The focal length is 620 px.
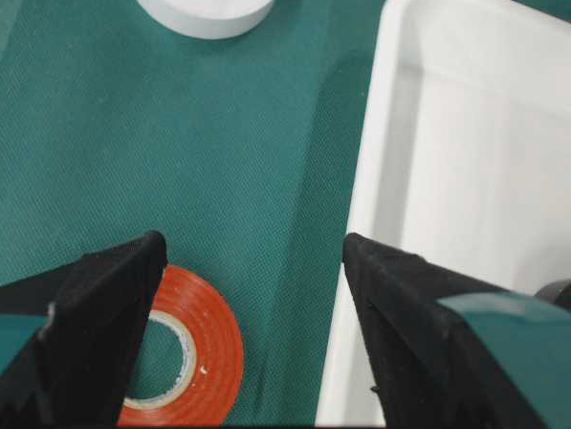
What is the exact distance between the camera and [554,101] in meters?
0.336

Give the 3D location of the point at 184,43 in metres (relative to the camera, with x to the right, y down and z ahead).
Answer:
(-0.047, -0.079, 0.289)

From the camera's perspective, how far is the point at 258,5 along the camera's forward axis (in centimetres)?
28.4

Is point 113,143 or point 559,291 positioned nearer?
point 113,143

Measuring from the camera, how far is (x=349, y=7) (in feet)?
1.054

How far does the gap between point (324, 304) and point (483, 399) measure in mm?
201

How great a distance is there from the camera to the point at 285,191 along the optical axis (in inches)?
11.25

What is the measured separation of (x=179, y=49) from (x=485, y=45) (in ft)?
0.490

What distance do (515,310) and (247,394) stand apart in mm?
182

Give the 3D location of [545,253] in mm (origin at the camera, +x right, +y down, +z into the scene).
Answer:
(132, 20, 316)

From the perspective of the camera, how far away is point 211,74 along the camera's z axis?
11.40 inches

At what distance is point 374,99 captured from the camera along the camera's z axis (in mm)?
262

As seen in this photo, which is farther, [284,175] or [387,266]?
[284,175]

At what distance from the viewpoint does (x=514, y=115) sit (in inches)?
13.08

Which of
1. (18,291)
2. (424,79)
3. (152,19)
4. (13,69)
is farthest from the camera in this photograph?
(424,79)

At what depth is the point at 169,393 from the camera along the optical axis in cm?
23.5

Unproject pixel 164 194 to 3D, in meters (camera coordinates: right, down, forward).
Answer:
(-0.053, -0.009, 0.269)

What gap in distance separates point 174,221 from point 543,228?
18.7 cm

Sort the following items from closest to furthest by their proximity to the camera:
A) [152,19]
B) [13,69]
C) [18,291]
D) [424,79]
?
1. [18,291]
2. [13,69]
3. [152,19]
4. [424,79]

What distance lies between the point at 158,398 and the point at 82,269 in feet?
0.429

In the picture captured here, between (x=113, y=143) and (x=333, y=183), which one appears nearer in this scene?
(x=113, y=143)

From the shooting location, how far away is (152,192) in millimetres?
268

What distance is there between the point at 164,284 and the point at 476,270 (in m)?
0.153
